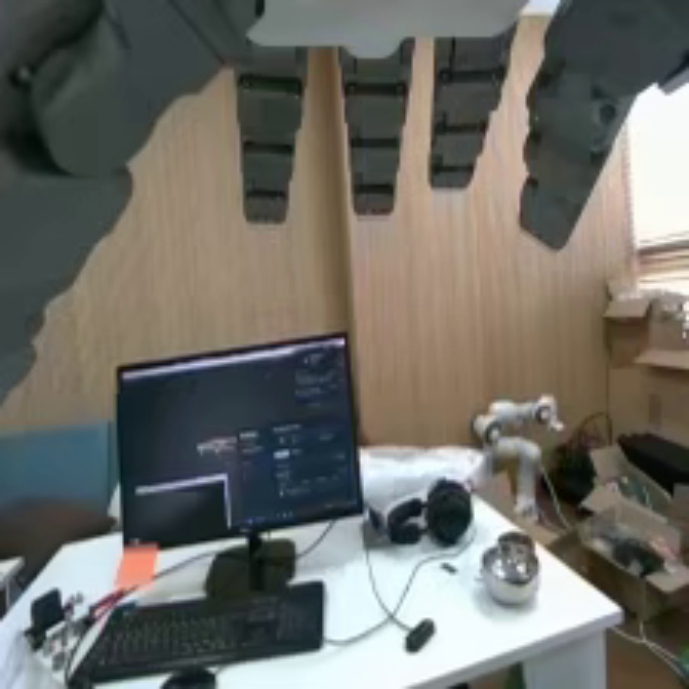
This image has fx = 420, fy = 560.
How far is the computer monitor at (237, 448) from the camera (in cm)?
95.1
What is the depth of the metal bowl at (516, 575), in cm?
79.2
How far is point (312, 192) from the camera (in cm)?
273.0
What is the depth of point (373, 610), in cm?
81.9
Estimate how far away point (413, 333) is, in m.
2.716
